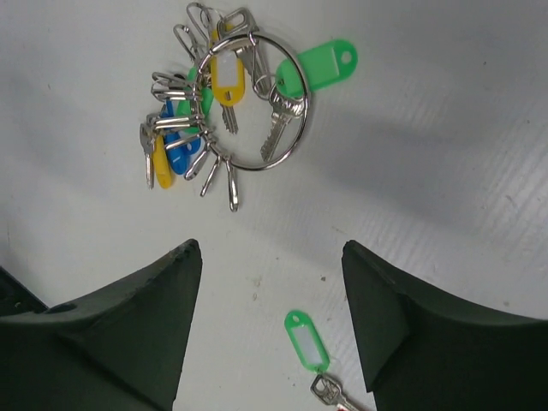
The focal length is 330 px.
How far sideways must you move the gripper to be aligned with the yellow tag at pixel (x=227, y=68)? left: 3.0 centimetres
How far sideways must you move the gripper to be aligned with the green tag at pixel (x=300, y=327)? right: 1.9 centimetres
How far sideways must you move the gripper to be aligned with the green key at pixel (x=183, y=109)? left: 6.3 centimetres
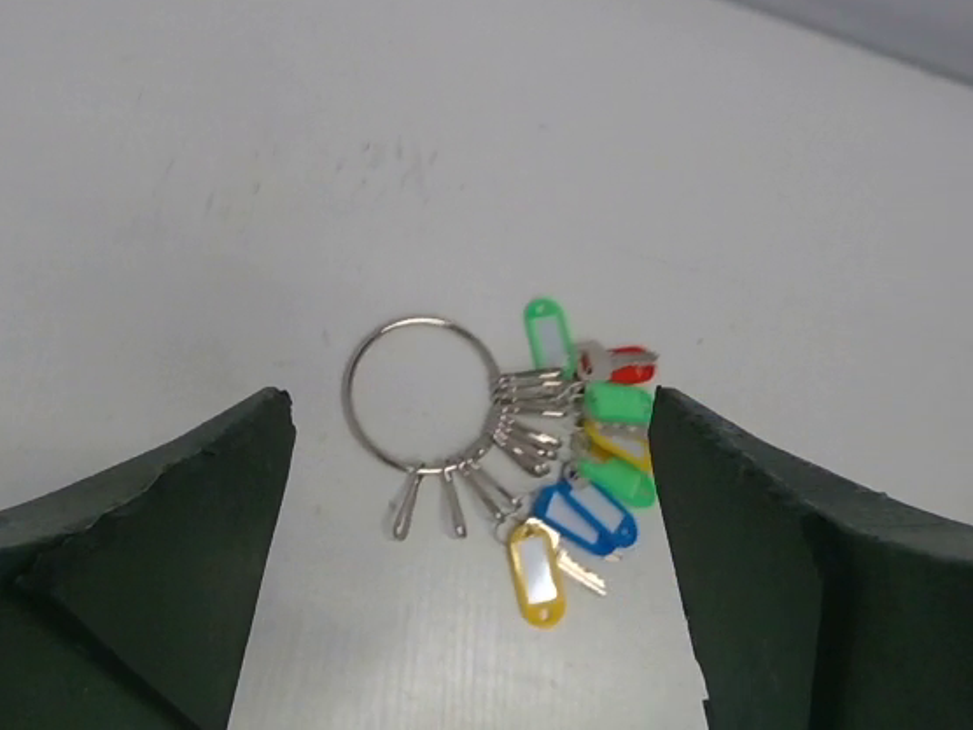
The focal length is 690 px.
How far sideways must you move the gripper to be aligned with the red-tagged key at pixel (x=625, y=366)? right: 8.4 centimetres
